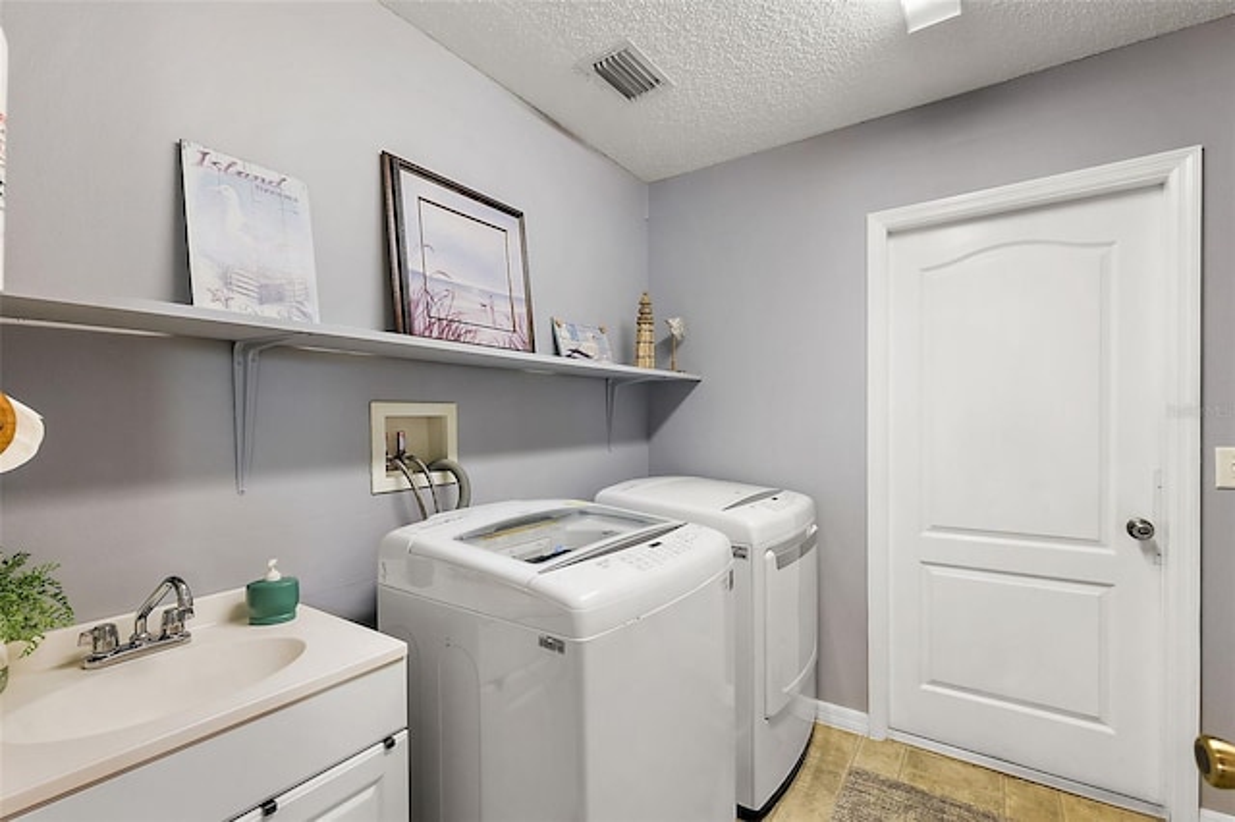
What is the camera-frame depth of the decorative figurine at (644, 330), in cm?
257.6
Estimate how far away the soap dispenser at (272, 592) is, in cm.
128.8
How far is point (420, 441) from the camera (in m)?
1.780
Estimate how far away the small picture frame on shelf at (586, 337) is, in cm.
232.8
